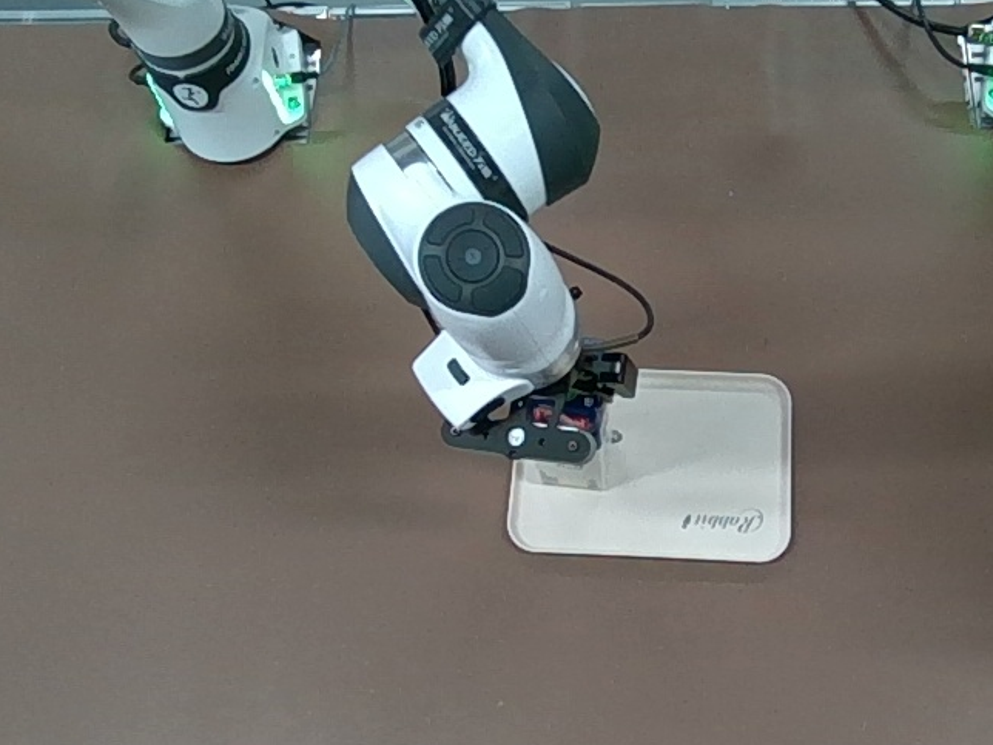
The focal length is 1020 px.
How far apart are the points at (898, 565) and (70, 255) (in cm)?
105.5
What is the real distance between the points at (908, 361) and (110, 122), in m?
1.053
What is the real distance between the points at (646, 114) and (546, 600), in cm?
62.9
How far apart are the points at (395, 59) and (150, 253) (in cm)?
40.1
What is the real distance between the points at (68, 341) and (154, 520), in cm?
26.3
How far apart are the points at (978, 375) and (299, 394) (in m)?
0.780
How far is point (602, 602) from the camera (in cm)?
108.0
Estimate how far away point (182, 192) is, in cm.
127.5
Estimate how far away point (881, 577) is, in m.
1.080
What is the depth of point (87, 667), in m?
1.066
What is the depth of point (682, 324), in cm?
119.0
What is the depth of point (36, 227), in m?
1.256
